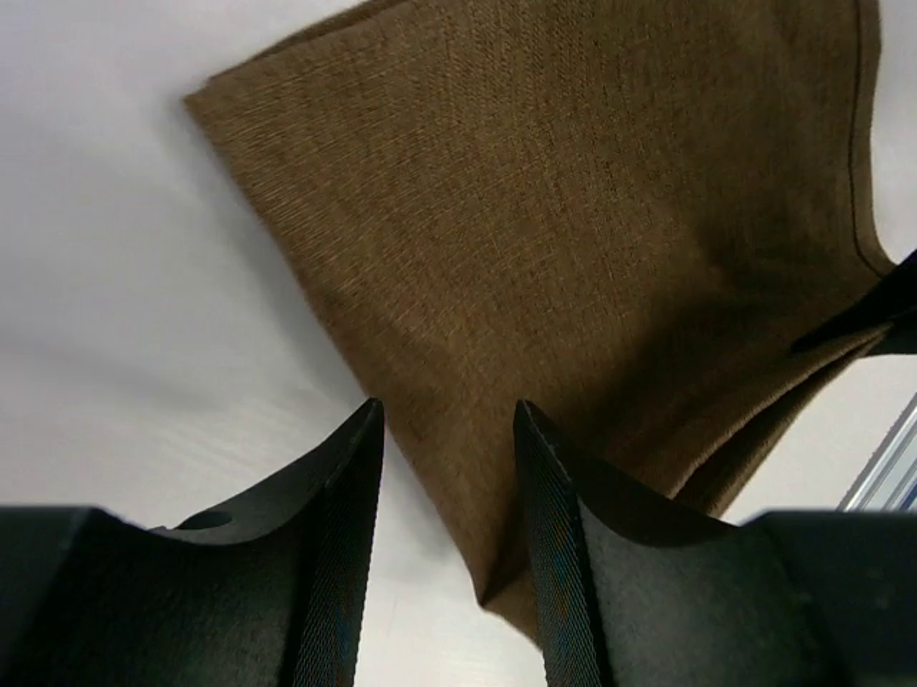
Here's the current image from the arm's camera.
- Would a move to the left bring the gripper in line with the cloth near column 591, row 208? (Y/N)
- N
- Forward gap along the gripper's pointing direction between gripper tips and the cloth?
- 7.5 centimetres
